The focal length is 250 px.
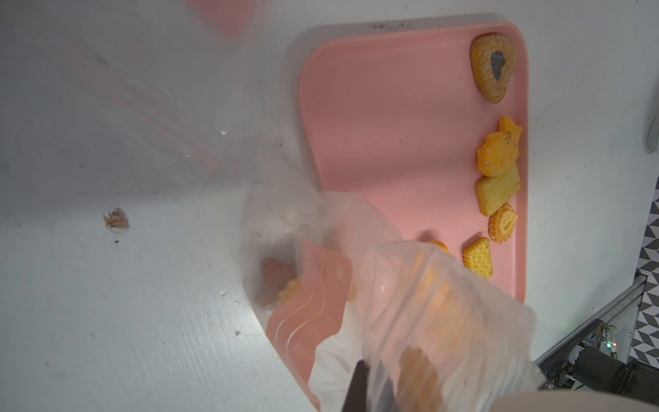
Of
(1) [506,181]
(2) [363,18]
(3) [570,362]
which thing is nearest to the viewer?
(2) [363,18]

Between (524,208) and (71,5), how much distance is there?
38.3 cm

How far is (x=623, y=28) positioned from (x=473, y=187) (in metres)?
0.321

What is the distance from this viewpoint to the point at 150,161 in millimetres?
152

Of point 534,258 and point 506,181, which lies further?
point 534,258

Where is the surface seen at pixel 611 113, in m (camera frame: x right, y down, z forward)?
(0.411, -0.128, 0.328)

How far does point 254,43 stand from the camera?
0.530 feet

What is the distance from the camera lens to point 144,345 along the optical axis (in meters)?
0.163

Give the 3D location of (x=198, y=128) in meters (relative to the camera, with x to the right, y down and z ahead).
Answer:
(-0.076, -0.042, 0.158)

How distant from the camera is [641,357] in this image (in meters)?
0.533

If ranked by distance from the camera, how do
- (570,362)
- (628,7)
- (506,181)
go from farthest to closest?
(570,362), (628,7), (506,181)

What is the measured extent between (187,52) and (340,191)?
0.386 feet

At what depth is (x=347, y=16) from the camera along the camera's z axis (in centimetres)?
17.9

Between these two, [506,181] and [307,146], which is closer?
[307,146]

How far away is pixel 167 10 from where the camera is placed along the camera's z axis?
146 mm

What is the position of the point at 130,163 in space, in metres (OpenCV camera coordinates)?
(-0.107, -0.021, 0.149)

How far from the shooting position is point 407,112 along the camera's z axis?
0.204 meters

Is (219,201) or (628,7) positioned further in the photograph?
(628,7)

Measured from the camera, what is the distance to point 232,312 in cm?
17.9

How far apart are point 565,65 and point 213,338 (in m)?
0.442

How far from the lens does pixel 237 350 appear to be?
0.607 ft

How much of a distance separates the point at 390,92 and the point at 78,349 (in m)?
0.254

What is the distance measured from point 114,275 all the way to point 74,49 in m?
0.108
